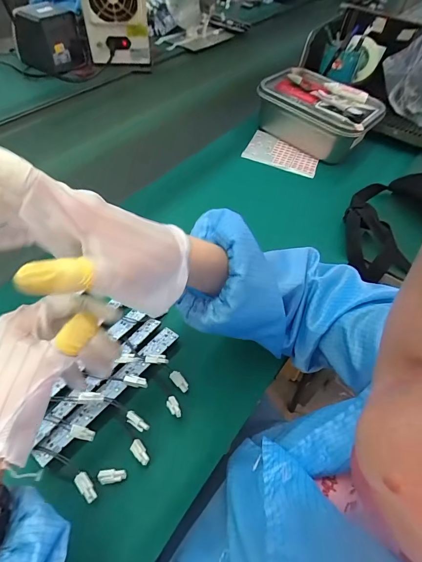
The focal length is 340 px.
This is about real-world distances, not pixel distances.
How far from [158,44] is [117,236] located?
116.6 cm

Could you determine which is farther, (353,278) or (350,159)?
(350,159)

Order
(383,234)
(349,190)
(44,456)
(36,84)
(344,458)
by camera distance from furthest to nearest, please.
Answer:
(36,84)
(349,190)
(383,234)
(44,456)
(344,458)

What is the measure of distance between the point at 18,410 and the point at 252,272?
0.20 metres

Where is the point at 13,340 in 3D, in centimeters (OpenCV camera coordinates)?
(-13.9, 4.2, 23.8)

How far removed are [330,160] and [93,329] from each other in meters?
0.68

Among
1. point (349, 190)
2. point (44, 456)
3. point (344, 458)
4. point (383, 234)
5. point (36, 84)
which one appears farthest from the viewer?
point (36, 84)

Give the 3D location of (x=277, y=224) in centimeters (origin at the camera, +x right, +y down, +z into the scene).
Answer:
(15.4, -13.0, 78.0)

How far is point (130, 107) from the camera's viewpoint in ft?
2.78

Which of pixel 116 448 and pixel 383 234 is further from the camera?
pixel 383 234

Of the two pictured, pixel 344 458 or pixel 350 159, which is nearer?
pixel 344 458

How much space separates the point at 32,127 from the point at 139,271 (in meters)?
0.71

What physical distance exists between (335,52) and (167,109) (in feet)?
1.45

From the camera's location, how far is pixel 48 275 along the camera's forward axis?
184 mm

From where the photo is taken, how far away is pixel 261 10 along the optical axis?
1.55 meters

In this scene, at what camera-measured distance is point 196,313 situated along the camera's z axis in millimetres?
307

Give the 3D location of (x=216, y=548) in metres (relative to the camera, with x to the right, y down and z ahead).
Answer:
(0.005, 0.254, 0.320)

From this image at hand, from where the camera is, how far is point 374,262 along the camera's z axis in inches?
21.26

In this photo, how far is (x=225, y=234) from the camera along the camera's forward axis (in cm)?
28.9

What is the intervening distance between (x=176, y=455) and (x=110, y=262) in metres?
0.24

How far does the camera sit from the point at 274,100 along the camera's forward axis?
2.331 ft

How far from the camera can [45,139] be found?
2.425 ft

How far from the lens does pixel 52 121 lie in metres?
0.75
